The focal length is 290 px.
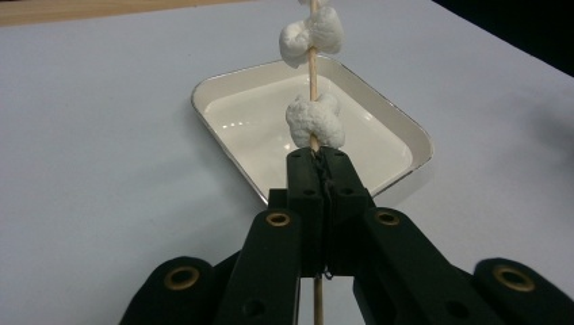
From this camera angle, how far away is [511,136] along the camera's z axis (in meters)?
0.286

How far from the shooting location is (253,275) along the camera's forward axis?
55mm

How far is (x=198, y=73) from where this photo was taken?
265 millimetres

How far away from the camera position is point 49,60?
244mm

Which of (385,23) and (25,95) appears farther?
(385,23)

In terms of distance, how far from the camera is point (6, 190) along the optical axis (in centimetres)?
16.7

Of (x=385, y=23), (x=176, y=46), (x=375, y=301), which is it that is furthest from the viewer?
(x=385, y=23)

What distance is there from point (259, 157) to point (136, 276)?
0.105 metres

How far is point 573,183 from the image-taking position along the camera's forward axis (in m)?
0.257

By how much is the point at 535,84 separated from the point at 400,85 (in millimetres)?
202

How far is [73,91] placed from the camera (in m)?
0.226

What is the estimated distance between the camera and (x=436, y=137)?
0.867ft

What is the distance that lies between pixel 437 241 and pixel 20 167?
0.878ft

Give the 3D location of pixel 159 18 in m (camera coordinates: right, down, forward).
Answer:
(-0.139, -0.157, 0.317)

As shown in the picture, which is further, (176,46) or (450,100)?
(450,100)

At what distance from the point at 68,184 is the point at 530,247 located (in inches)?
12.06

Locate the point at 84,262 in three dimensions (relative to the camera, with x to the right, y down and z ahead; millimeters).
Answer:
(-104, 51, 150)
